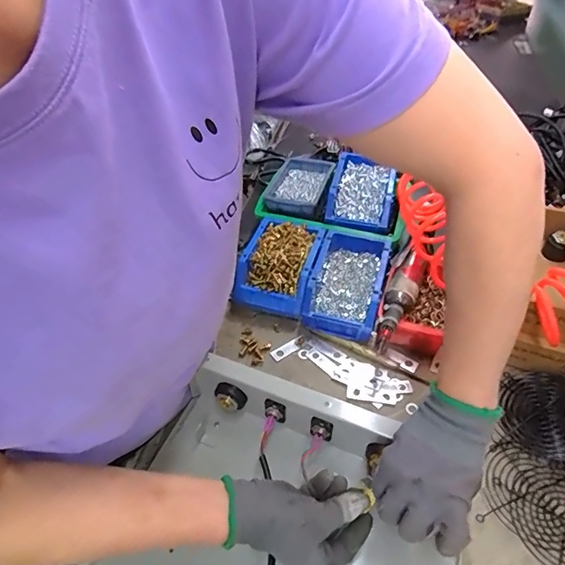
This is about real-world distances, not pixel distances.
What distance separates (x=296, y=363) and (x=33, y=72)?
0.495 metres

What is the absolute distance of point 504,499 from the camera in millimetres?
472

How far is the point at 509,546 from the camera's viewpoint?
0.444 m

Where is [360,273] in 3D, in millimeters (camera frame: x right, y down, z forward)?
(120, -13, 669)

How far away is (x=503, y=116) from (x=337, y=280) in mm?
401

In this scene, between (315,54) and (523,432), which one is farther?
(523,432)

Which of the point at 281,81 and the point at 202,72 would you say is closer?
the point at 202,72

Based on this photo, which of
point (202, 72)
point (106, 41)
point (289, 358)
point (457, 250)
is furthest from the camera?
point (289, 358)

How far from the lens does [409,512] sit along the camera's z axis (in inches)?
14.31

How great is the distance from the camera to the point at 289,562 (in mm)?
388

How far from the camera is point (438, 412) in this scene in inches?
14.98

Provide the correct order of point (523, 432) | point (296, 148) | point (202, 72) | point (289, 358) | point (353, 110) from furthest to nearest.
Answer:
point (296, 148)
point (289, 358)
point (523, 432)
point (353, 110)
point (202, 72)

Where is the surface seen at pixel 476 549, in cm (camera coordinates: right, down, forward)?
(19.7, 27.1, 44.5)

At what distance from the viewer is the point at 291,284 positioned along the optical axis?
0.632m

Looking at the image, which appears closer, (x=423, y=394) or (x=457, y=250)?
(x=457, y=250)

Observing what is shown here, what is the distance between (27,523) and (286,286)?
1.338 ft

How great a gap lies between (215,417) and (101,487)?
0.642ft

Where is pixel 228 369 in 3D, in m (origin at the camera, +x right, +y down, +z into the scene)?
(-0.062, 0.100, 0.503)

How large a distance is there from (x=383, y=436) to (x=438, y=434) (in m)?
0.088

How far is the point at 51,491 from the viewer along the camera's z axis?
329 mm

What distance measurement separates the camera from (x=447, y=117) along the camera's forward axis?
0.270 meters

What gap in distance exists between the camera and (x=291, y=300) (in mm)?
630

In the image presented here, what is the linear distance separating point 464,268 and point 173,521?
0.299 m
